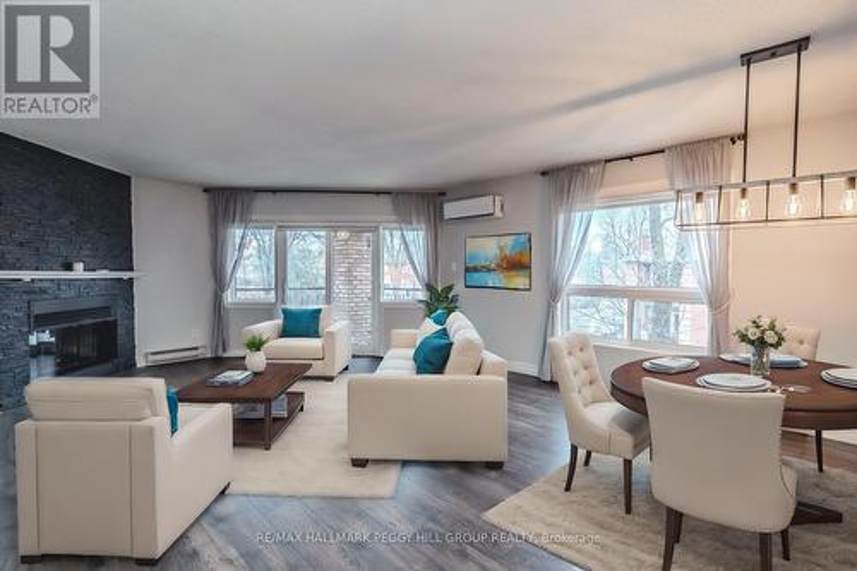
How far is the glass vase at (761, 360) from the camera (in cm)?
236.1
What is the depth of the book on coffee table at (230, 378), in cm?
347.4
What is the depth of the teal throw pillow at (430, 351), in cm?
309.0
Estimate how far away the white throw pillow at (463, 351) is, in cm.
296.3
